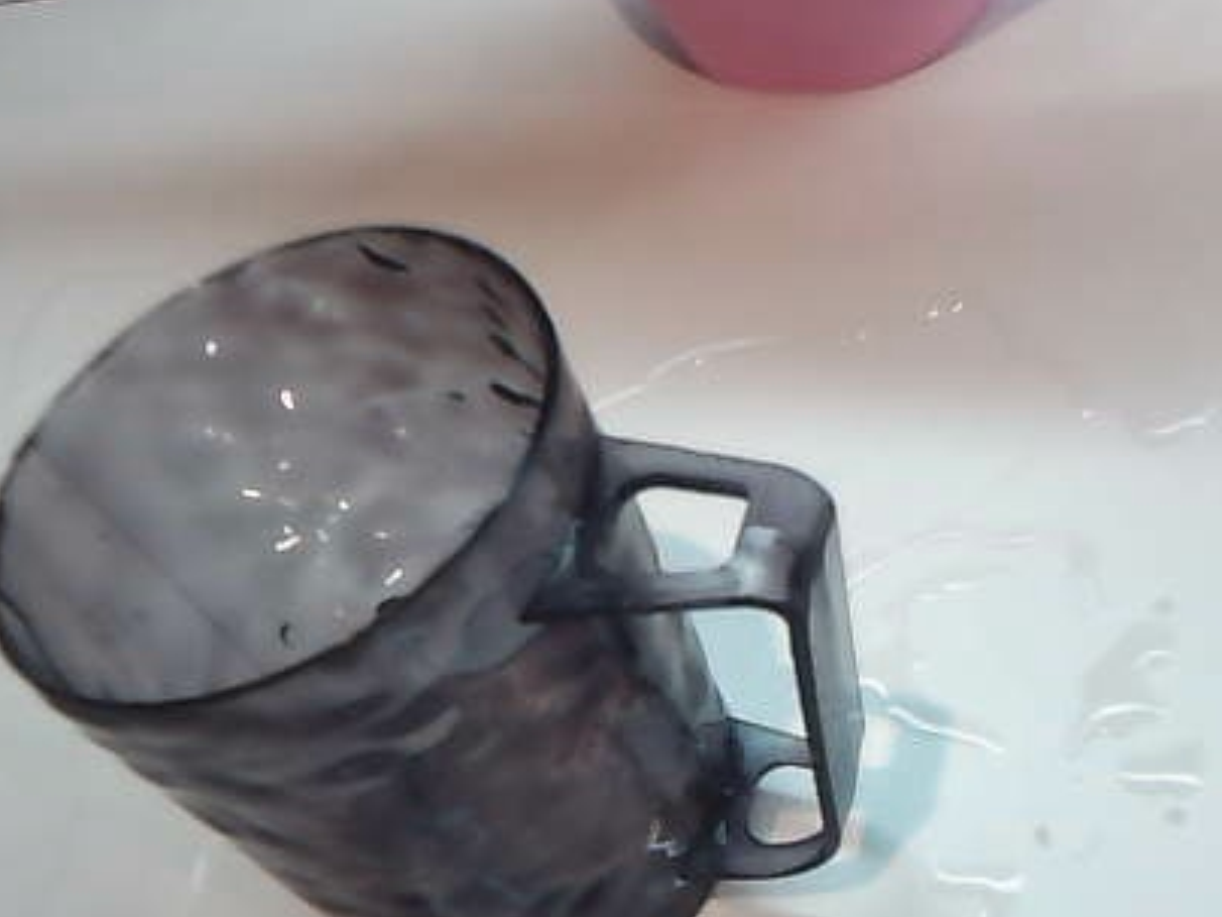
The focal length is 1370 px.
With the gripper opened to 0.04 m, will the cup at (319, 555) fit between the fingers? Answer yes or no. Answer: No.
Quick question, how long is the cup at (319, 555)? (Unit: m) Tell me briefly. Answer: Somewhere around 0.125 m.
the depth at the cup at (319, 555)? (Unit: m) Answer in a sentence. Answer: Its depth is about 0.218 m.
